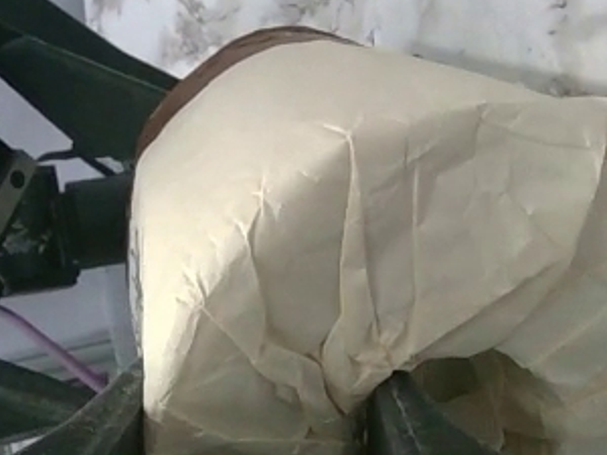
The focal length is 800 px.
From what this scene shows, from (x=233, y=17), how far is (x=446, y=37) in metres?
0.18

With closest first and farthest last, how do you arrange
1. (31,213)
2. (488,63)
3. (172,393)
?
(172,393) → (488,63) → (31,213)

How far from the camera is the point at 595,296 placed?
0.13 m

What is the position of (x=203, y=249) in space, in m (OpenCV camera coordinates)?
(-0.015, 0.003, 0.116)

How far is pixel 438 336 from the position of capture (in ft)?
0.39

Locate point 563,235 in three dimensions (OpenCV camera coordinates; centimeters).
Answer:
(3.9, 0.1, 12.0)

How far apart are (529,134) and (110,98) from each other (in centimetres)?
14.3

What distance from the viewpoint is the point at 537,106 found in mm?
125

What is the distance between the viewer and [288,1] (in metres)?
0.33

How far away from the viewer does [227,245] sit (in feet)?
0.37

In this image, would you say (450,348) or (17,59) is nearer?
(450,348)

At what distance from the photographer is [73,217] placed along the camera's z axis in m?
0.53

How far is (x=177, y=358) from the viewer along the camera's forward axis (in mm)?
112

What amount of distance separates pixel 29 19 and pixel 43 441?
15.7cm

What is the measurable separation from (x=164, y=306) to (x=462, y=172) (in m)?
0.05

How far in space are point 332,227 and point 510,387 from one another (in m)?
0.05

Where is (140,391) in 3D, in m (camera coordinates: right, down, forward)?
(-0.024, 0.024, 0.117)

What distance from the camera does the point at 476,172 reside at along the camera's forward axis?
12.0 cm

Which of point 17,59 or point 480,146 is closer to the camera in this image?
point 480,146

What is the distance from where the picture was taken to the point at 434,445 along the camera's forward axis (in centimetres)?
9.3

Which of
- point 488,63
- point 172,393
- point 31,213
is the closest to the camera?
point 172,393

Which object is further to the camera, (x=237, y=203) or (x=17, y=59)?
(x=17, y=59)
